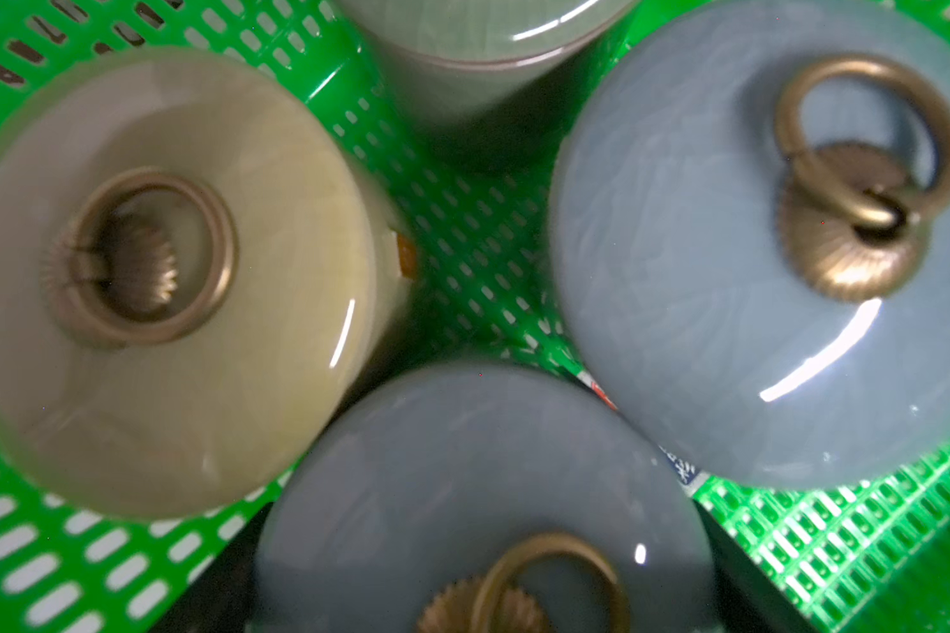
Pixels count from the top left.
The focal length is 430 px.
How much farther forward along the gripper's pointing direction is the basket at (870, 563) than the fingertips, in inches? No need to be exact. 1 in
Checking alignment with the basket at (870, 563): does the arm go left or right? Right
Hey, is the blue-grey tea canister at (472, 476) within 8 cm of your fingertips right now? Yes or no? Yes
